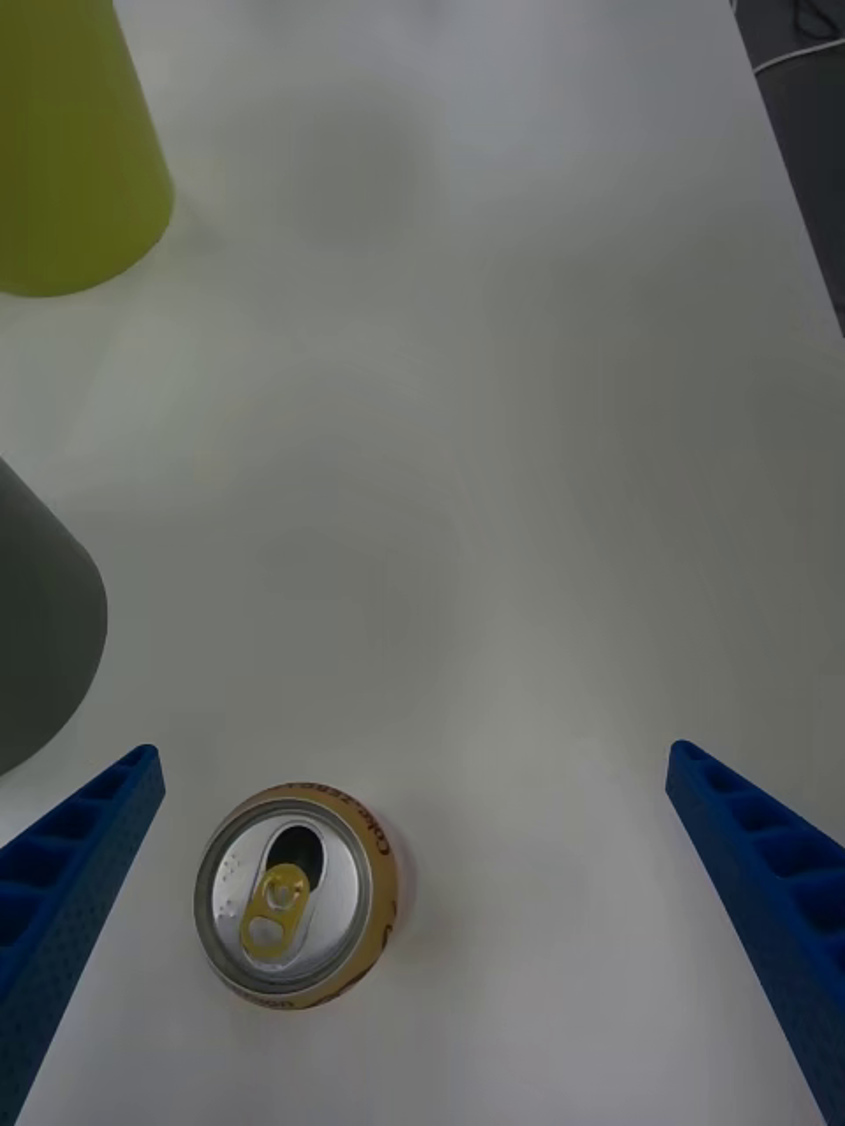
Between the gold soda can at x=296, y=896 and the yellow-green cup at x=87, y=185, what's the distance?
approx. 16.8 inches
